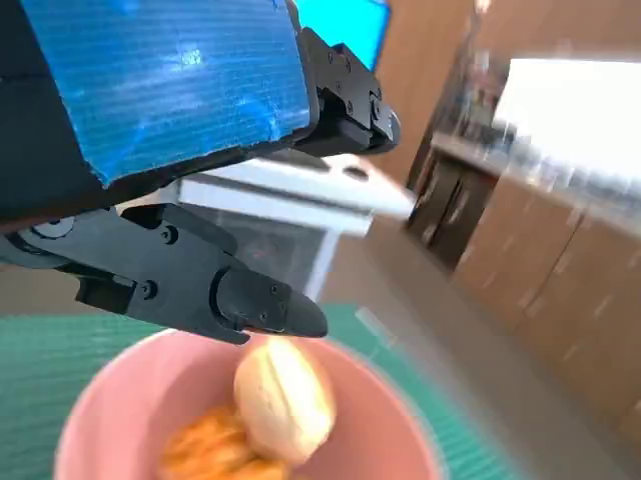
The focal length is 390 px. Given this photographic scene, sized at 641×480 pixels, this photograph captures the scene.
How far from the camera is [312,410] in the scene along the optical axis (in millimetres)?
236

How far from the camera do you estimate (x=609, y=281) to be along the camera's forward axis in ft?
6.78

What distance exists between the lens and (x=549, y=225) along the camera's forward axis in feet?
7.98

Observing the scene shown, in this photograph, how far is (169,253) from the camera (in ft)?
0.29

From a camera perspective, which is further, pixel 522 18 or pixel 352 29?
pixel 522 18

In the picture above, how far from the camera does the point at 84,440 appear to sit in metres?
0.18

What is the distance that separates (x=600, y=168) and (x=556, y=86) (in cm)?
69.5

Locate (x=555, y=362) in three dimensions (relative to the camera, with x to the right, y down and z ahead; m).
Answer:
(1.366, 0.695, 2.251)

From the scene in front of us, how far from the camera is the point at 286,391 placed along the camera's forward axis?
0.23m

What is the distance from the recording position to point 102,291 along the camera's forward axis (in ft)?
0.27

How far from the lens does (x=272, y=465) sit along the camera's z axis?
23.2cm

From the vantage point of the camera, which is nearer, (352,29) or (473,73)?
(352,29)

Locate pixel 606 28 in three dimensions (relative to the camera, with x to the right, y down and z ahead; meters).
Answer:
(1.721, -1.285, 2.334)

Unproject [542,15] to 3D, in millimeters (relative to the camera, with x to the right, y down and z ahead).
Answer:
(1562, -1593, 2722)

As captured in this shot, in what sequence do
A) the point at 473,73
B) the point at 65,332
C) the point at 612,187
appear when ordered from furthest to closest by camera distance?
the point at 473,73, the point at 612,187, the point at 65,332

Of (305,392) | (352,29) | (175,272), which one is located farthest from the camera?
(352,29)

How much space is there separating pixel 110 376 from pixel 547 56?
3255mm

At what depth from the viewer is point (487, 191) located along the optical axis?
9.686 feet

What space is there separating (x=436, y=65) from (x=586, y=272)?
2064mm

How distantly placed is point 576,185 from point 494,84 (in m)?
1.08

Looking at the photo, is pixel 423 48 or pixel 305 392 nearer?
pixel 305 392

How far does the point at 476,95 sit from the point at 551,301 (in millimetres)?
1746

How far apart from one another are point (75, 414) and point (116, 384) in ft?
0.11
